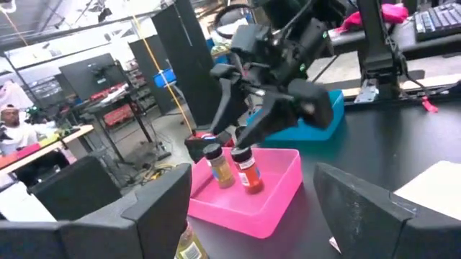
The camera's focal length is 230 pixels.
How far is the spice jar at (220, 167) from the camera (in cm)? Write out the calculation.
Actual size ~ 11.1 cm
Edge pixels: (210, 145), (228, 186)
Size in the image = sqrt((228 - 210)**2 + (186 - 145)**2) = 45 px
Distance from the camera = focal length * actual size / size in the image = 230 * 11.1 / 45 = 56.7 cm
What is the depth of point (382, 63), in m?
0.57
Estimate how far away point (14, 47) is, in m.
3.83
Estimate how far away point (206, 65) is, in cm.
298.5
